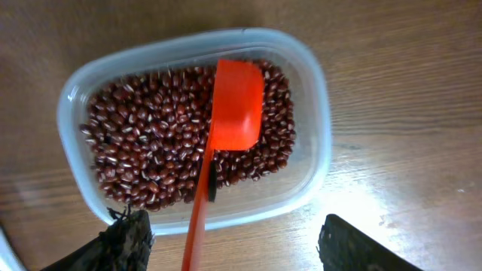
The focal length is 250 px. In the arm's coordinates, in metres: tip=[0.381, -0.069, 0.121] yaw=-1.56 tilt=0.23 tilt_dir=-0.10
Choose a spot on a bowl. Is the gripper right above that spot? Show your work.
Bowl: pixel (251, 202)
Spot straight below the gripper: (236, 157)
Error right in the picture ≈ 0.011 m
Error up in the picture ≈ -0.024 m
Picture right, in the arm's axes = (cos(yaw), sin(yaw)) = (cos(-1.56), sin(-1.56)) = (0.011, -1.000)
Picture up, in the arm's axes = (-sin(yaw), cos(yaw)) = (1.000, 0.011)
Move = error right × picture right + error up × picture up = 0.011 × (0.011, -1.000) + (-0.024) × (1.000, 0.011) = (-0.024, -0.011) m
New position = tip + move = (0.381, -0.069) + (-0.024, -0.011) = (0.357, -0.080) m
Distance to move = √((-0.024)² + (-0.011)²) = 0.026 m
Lined up (within 0.02 m)? 0.026 ≥ 0.02, so no
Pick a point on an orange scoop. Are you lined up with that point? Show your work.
Orange scoop: pixel (235, 128)
Spot straight below the gripper: (236, 157)
Error right in the picture ≈ -0.001 m
Error up in the picture ≈ 0.028 m
Picture right, in the arm's axes = (cos(yaw), sin(yaw)) = (cos(-1.56), sin(-1.56)) = (0.011, -1.000)
Picture up, in the arm's axes = (-sin(yaw), cos(yaw)) = (1.000, 0.011)
Move = error right × picture right + error up × picture up = -0.001 × (0.011, -1.000) + 0.028 × (1.000, 0.011) = (0.028, 0.001) m
New position = tip + move = (0.381, -0.069) + (0.028, 0.001) = (0.409, -0.068) m
Distance to move = √(0.028² + 0.001²) = 0.028 m
Lined up (within 0.02 m)? 0.028 ≥ 0.02, so no
